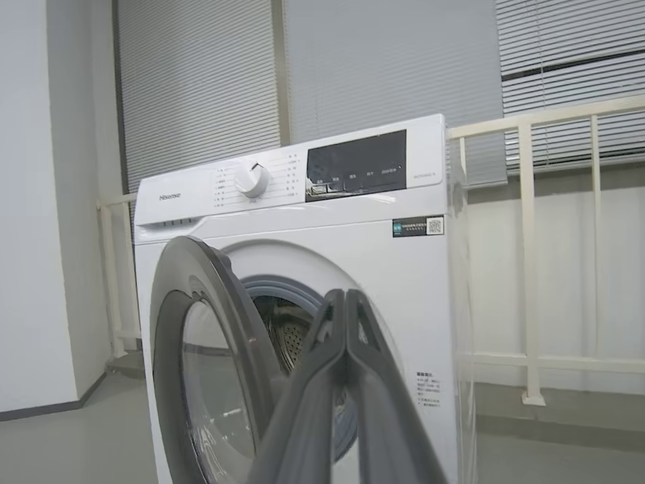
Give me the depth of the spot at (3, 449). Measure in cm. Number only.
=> 115.2
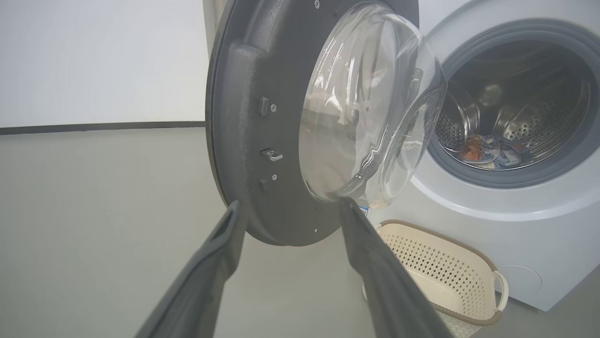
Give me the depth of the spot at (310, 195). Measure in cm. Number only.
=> 32.1
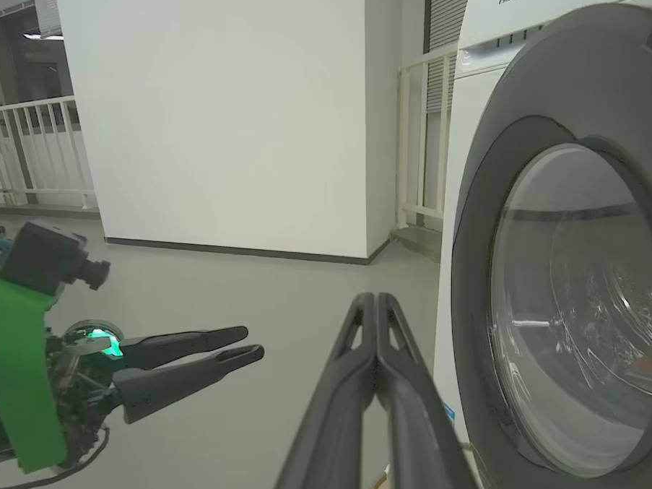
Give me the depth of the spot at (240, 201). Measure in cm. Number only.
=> 177.4
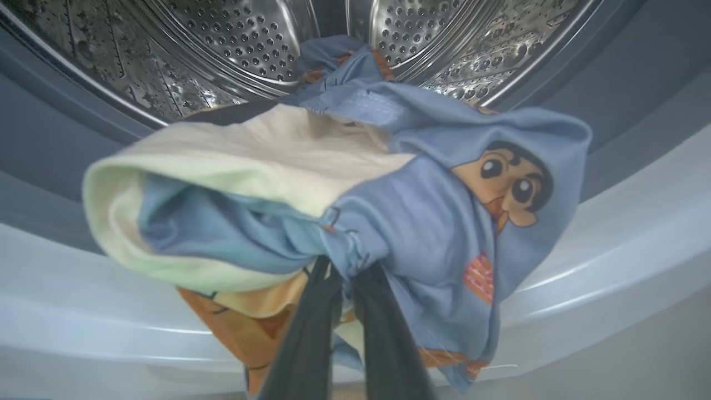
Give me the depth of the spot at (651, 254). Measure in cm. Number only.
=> 12.2
